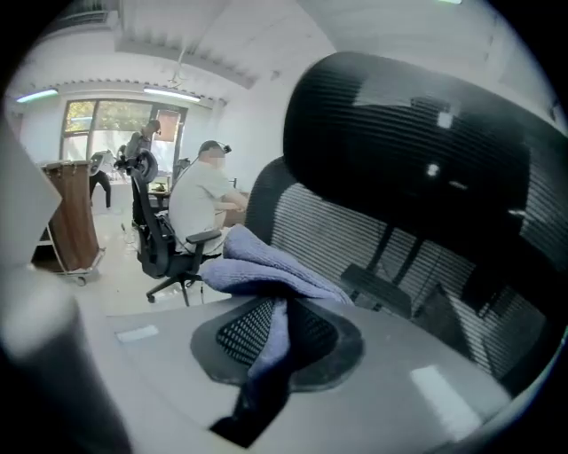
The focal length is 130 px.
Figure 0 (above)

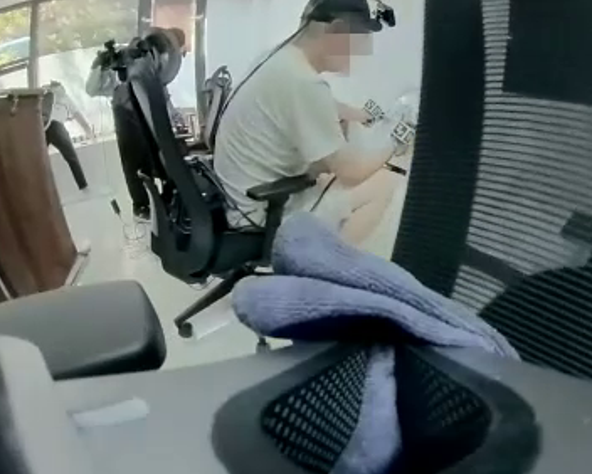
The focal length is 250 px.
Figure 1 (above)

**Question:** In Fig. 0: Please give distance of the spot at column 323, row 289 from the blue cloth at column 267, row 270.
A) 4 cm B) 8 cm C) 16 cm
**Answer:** A)

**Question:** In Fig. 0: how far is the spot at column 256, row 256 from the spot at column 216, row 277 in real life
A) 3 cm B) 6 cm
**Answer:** A)

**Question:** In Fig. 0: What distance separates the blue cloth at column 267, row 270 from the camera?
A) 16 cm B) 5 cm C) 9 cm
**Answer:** C)

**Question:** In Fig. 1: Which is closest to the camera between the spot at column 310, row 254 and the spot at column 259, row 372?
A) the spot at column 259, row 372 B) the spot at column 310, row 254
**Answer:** A)

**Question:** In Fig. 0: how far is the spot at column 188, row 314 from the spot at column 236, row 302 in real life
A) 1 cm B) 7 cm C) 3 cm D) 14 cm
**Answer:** C)

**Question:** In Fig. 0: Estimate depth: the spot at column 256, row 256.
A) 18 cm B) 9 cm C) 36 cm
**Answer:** B)

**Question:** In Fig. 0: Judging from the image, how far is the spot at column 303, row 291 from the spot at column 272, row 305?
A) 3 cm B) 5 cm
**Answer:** A)

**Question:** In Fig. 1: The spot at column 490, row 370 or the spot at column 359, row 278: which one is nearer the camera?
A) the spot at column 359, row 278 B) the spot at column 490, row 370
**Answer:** B)

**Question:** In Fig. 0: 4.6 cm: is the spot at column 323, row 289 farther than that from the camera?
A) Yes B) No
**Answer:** A)

